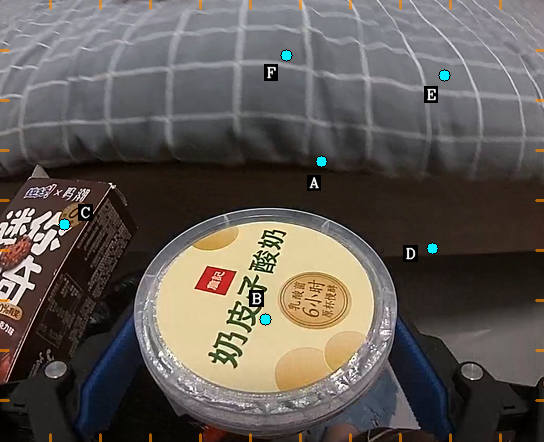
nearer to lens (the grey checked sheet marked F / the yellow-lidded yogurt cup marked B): The yellow-lidded yogurt cup
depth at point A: 230 mm
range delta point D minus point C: 230 mm
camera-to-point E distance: 208 mm
